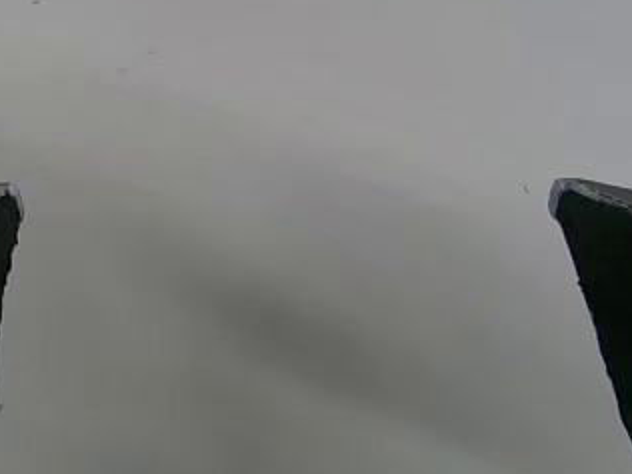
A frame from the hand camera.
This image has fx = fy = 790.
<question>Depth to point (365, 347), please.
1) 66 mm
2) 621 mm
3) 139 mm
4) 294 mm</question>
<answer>3) 139 mm</answer>
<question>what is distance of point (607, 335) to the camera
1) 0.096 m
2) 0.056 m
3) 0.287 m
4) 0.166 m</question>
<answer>1) 0.096 m</answer>
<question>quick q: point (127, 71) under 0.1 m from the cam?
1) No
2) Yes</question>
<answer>1) No</answer>
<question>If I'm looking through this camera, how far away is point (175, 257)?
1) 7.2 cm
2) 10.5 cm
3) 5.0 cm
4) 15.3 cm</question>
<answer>4) 15.3 cm</answer>
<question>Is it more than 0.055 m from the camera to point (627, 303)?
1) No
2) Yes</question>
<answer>2) Yes</answer>
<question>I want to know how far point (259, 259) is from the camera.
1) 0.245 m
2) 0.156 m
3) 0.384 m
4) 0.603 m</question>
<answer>2) 0.156 m</answer>
